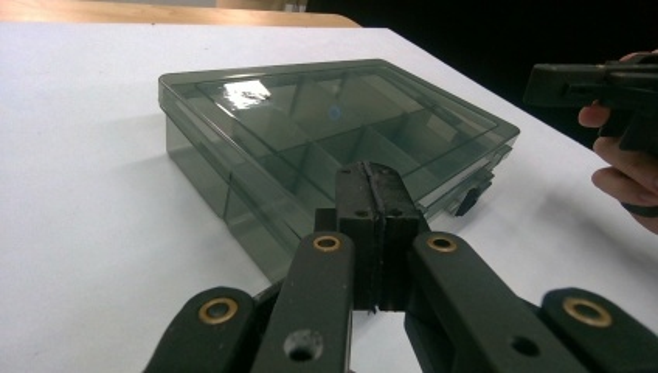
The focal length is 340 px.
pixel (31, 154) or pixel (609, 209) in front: Pixel (31, 154).
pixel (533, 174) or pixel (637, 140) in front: Pixel (637, 140).
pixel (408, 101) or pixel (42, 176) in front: Pixel (42, 176).
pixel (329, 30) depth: 0.467 m.
